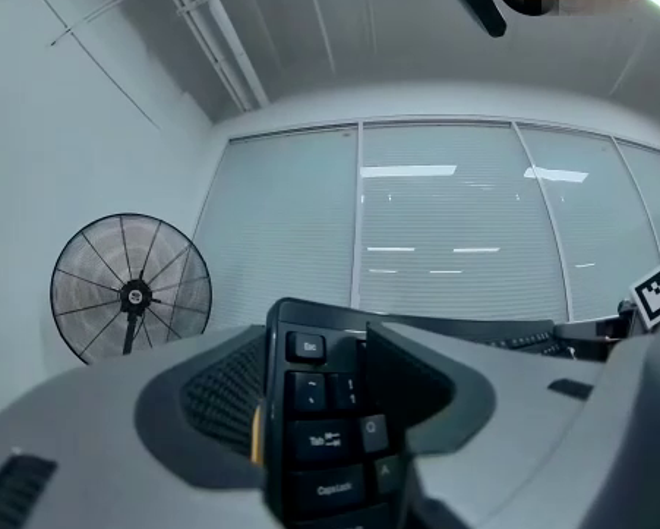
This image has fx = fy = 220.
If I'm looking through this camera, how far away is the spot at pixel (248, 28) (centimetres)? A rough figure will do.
93 centimetres
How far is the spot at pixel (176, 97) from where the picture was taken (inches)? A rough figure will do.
35 inches
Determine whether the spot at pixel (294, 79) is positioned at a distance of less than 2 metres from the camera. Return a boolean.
true
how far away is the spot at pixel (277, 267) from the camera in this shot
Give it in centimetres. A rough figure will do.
97 centimetres
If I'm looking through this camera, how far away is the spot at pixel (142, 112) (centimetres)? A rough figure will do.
72 centimetres
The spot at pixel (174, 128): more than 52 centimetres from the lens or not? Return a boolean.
true
